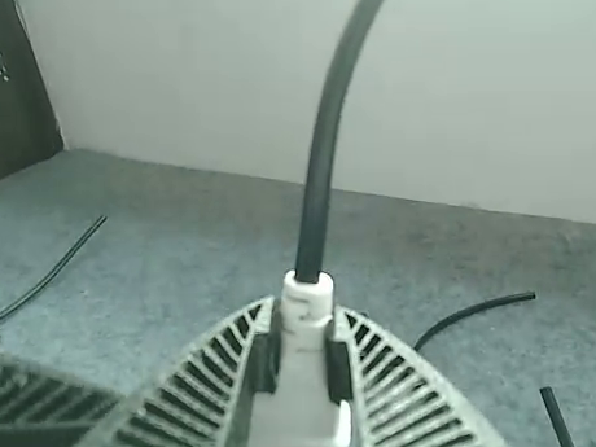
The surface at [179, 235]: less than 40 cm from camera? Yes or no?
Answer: No
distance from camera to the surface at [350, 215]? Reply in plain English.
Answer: In this image, the depth of the surface at [350, 215] is roughly 50.1 cm.
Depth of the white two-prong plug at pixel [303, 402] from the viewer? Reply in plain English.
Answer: The estimated depth of the white two-prong plug at pixel [303, 402] from the camera is 12.0 cm.
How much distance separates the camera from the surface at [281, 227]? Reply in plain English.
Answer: Along the camera's viewing axis, the surface at [281, 227] is 49.9 cm out.
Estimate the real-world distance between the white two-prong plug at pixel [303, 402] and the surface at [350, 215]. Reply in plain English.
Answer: Taking depth into account, the white two-prong plug at pixel [303, 402] and the surface at [350, 215] are 38.6 cm apart.
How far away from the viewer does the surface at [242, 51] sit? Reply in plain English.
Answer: The surface at [242, 51] lies at roughly 54.3 cm from the camera.
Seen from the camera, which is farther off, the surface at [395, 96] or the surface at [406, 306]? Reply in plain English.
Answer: Of the pair the surface at [395, 96] and the surface at [406, 306], the one farther out is the surface at [395, 96].
